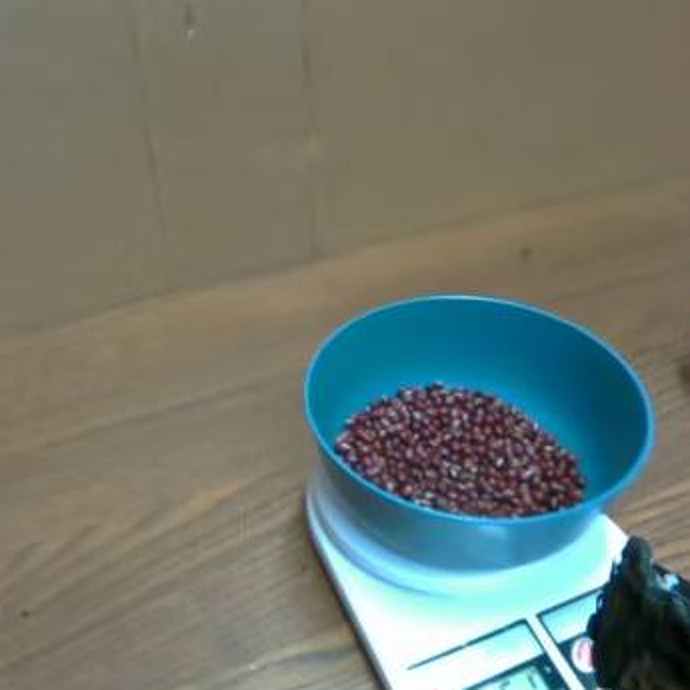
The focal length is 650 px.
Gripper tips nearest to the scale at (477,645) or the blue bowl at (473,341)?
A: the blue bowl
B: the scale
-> B
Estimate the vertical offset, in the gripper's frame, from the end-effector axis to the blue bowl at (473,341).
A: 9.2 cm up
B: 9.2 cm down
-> B
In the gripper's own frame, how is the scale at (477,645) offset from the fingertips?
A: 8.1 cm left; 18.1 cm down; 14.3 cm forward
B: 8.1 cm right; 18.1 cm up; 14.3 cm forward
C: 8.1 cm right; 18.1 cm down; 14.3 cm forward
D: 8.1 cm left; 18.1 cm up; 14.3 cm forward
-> C
